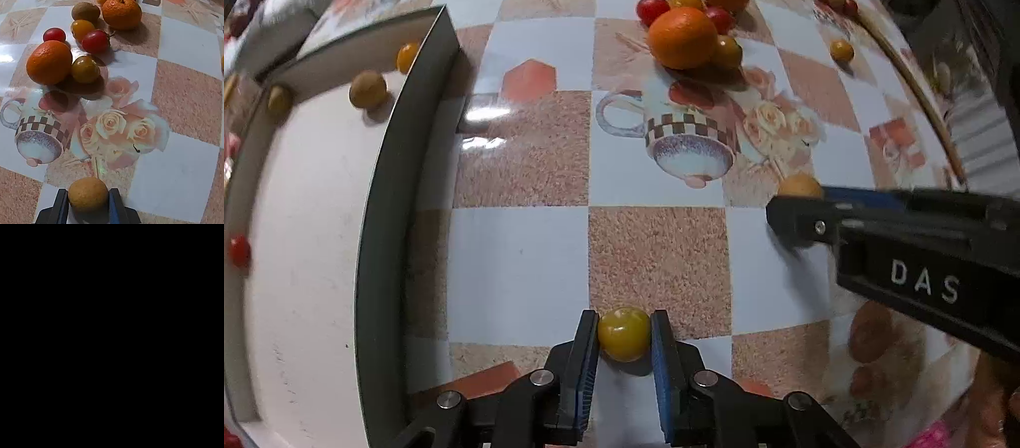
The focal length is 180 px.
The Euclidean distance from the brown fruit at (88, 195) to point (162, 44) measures 15 cm.
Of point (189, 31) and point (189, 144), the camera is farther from point (189, 31).
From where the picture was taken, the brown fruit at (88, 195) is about 10 cm away.
